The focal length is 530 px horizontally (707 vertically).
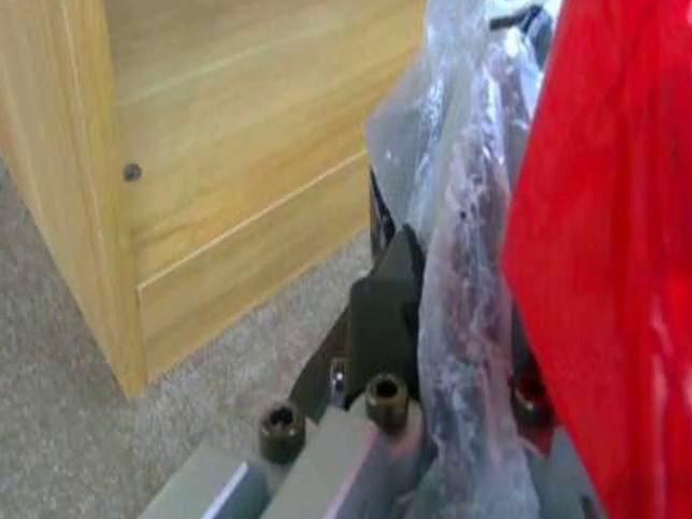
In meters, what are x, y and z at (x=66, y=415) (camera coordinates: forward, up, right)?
(0.374, -0.082, -0.195)

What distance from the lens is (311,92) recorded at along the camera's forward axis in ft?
1.422

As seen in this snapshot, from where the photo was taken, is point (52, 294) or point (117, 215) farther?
point (52, 294)

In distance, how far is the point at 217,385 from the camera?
407 millimetres

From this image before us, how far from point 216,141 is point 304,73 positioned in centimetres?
9.6

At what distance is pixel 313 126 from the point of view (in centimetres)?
42.7

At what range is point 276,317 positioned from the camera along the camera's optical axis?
0.446 meters

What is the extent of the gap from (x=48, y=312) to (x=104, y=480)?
0.384ft

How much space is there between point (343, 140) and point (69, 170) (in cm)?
21.5

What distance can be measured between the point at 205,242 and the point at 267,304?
0.094 meters

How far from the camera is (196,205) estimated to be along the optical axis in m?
0.360

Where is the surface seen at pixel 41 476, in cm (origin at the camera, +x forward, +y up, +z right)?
(35.1, -10.7, -19.9)

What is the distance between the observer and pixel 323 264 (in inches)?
18.91

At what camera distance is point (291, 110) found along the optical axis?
1.380 feet

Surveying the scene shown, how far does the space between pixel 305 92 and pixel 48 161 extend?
19.0 cm

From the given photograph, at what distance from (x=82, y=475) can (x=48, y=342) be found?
0.087 meters

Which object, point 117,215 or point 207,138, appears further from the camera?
point 207,138

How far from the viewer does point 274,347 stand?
1.418ft

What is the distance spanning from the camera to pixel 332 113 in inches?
17.18

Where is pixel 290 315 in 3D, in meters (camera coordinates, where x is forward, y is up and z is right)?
(0.449, -0.036, -0.046)
